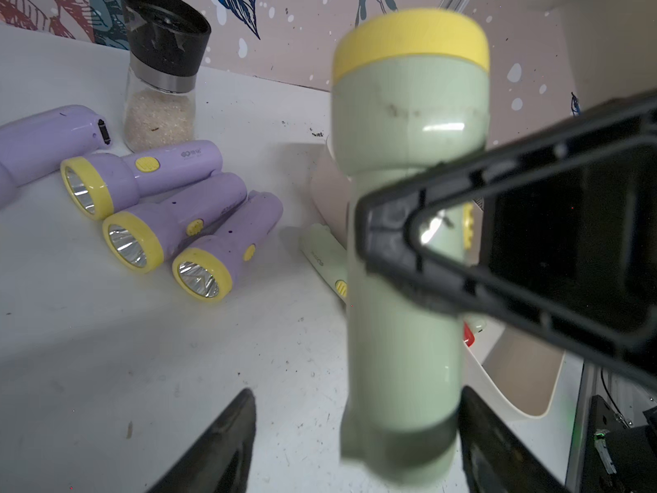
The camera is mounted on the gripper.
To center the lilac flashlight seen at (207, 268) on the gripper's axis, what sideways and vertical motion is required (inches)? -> left: 4.3 inches, down: 0.9 inches
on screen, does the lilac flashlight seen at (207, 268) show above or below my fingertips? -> above
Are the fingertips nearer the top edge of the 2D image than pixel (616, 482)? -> yes
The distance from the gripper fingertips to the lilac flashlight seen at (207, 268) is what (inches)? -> 6.3 inches
